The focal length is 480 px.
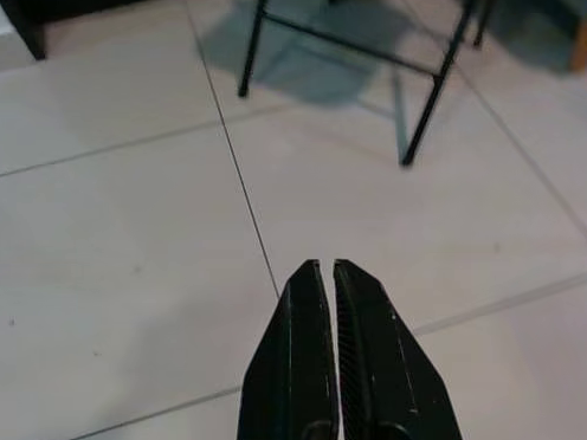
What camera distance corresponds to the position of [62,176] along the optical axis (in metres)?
0.901

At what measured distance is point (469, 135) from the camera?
36.29 inches

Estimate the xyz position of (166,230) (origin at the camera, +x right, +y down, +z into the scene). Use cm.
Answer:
(-22.2, 1.7, 83.6)

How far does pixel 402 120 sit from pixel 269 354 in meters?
0.923

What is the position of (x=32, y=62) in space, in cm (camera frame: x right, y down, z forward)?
(-60.2, -36.5, 108.6)

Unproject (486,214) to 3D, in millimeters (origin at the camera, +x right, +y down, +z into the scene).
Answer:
(331, -9, 828)

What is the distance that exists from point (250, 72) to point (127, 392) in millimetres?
637

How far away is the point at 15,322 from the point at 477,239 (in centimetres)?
76.7

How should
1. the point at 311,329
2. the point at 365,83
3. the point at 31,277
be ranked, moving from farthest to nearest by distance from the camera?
the point at 365,83, the point at 31,277, the point at 311,329

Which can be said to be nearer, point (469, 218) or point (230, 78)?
point (469, 218)

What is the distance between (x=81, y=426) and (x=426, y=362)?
724mm

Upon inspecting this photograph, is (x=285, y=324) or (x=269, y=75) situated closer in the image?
(x=285, y=324)

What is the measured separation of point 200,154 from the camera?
919mm

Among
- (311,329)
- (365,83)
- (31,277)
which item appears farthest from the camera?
(365,83)

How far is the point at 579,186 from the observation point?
85.5cm

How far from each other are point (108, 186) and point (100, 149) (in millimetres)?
96

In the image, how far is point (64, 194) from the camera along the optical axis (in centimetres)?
88.0

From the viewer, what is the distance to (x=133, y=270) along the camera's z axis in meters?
0.801

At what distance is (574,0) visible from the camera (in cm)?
91.4

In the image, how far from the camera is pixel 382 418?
68 mm

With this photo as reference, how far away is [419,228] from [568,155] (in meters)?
0.331

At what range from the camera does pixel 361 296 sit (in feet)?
0.297
